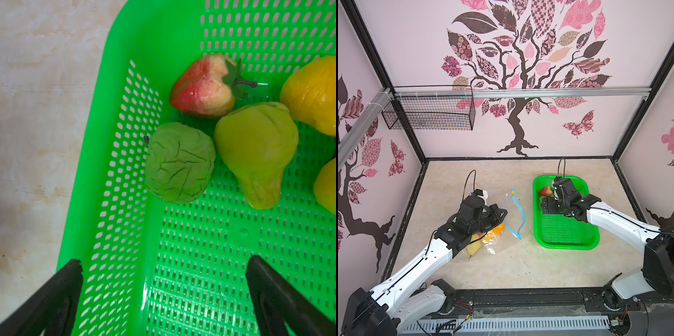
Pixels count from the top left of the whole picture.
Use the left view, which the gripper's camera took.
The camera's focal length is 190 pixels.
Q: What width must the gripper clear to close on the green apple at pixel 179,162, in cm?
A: 5.5
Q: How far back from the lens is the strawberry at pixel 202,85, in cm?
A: 16.9
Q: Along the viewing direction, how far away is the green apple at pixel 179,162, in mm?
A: 145
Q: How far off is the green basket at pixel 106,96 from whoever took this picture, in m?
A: 0.139
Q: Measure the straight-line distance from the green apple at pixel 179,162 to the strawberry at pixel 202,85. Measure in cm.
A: 7.3
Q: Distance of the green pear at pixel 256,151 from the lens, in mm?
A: 142
